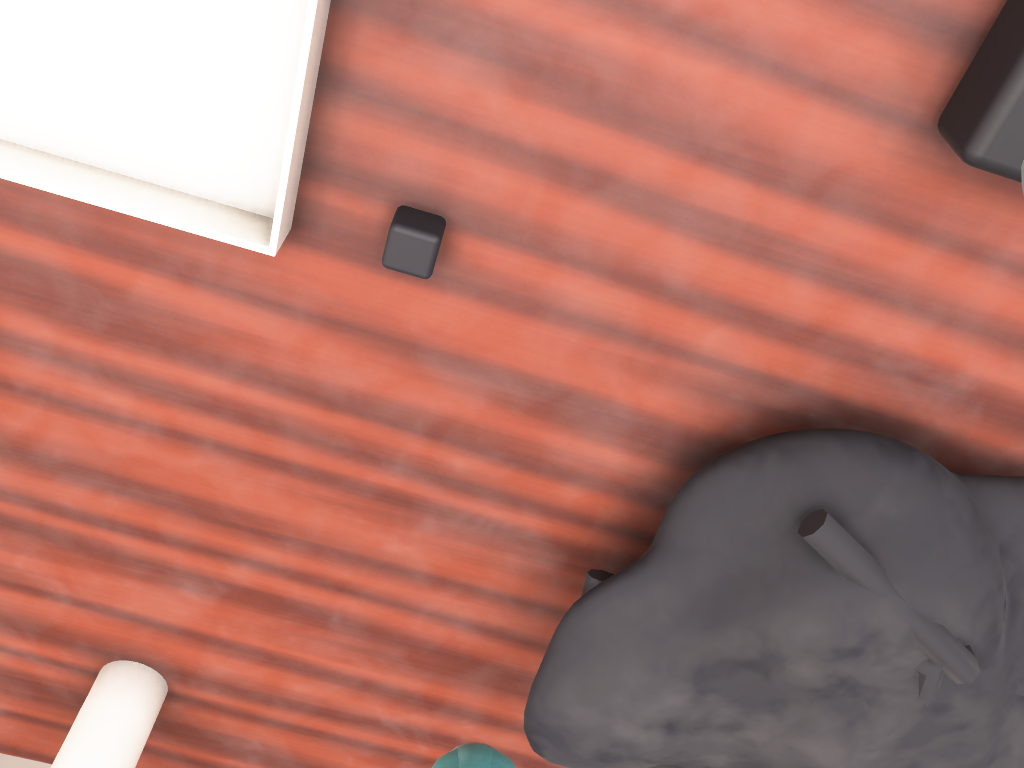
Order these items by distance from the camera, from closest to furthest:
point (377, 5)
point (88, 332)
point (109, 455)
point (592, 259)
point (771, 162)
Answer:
point (377, 5), point (771, 162), point (592, 259), point (88, 332), point (109, 455)

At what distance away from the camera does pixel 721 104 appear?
1.551 feet

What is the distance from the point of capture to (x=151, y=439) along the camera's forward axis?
0.624 metres

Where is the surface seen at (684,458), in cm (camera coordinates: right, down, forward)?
(11.0, 4.7, 60.4)

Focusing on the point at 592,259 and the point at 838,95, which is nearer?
the point at 838,95

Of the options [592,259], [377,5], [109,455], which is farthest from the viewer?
[109,455]

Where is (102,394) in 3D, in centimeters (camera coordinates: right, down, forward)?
(-26.1, 0.7, 60.5)

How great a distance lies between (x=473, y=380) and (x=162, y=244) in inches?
7.69

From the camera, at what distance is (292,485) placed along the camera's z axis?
0.639 m

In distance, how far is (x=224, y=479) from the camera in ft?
2.101

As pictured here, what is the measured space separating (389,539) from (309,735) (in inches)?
9.82

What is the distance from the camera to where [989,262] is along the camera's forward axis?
20.17 inches

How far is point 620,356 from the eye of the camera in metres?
0.563

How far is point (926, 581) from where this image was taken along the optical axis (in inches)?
20.31

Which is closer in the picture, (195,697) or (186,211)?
(186,211)

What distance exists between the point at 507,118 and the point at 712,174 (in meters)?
0.110

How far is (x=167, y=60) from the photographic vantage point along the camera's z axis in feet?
1.563

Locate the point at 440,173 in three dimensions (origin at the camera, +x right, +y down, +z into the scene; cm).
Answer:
(-3.8, -11.2, 50.4)

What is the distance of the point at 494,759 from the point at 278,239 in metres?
0.373

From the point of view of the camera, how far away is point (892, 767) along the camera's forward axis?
584mm

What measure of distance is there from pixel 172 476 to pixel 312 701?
0.809ft

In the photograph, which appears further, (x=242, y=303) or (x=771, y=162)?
(x=242, y=303)

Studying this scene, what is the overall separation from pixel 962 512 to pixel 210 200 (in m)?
0.449
